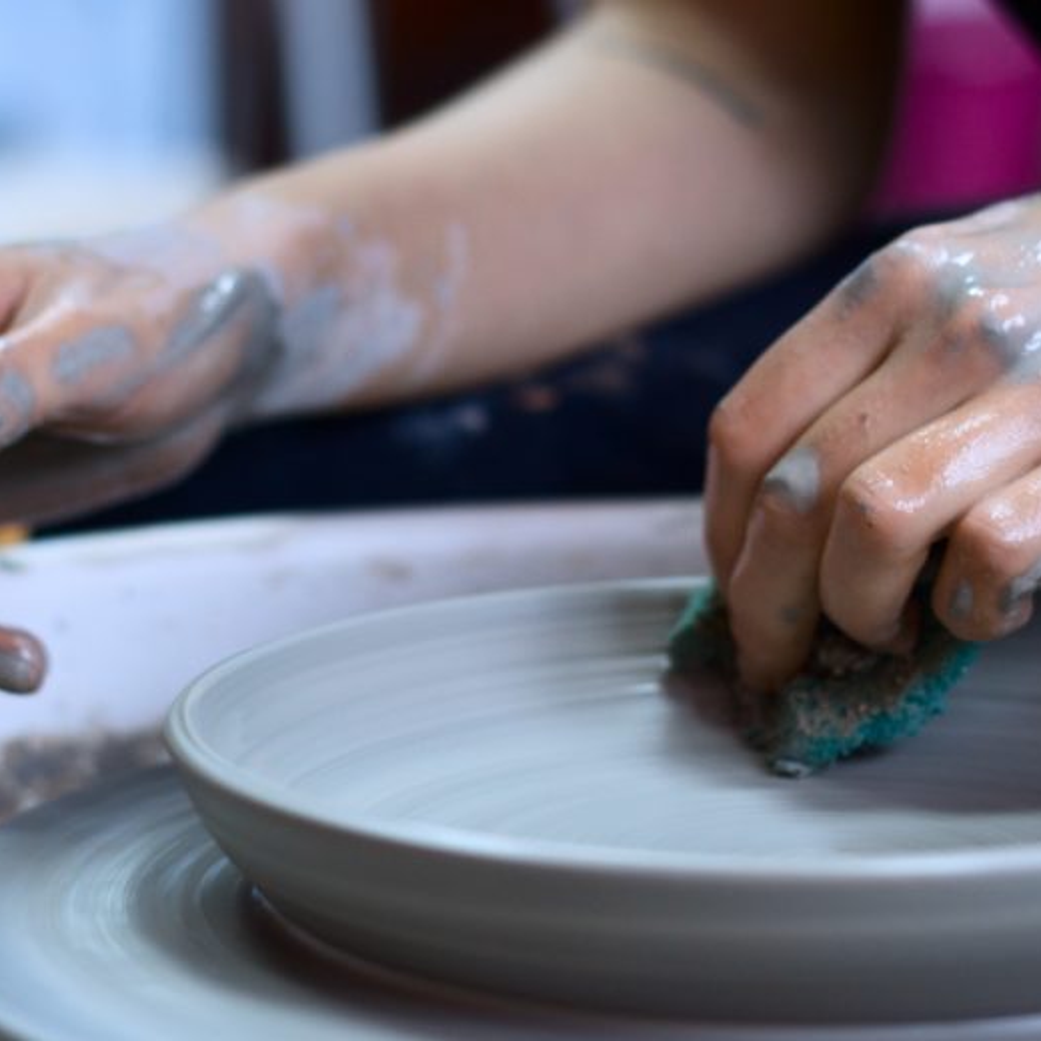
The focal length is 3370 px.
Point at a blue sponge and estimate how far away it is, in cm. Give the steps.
Position in the image: (829, 689)
Opposite edges: (669, 661), (943, 701)
Size in the image = √((943 − 669)² + (701 − 661)²) = 277 px
Actual size ≈ 6.1 cm
Distance from the camera = focal length × actual size ÷ size in the image = 3370 × 6.1 ÷ 277 = 74.2 cm
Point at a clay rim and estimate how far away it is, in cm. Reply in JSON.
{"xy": [881, 863], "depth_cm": 60.3}
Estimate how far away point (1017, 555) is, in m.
0.670
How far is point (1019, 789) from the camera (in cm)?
74.9
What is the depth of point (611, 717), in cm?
78.1
